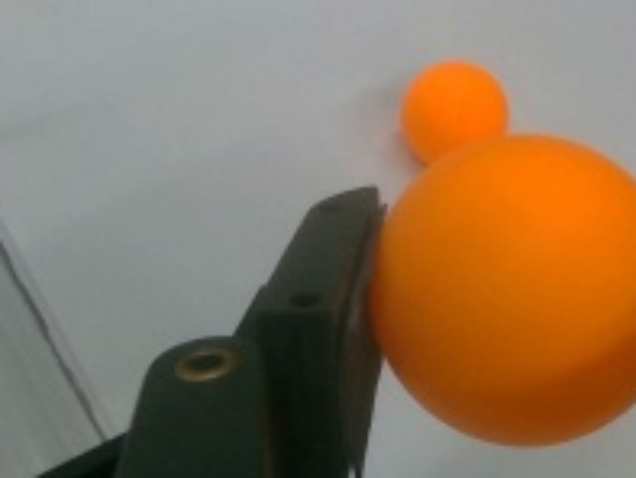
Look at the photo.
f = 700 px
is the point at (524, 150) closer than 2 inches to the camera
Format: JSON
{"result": false}
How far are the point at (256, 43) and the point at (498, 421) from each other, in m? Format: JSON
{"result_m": 0.238}
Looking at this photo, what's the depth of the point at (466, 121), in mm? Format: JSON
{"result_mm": 238}
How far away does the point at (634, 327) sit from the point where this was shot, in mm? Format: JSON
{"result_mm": 66}
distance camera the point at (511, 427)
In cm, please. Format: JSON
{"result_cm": 7.2}
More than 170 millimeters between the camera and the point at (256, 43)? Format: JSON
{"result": true}
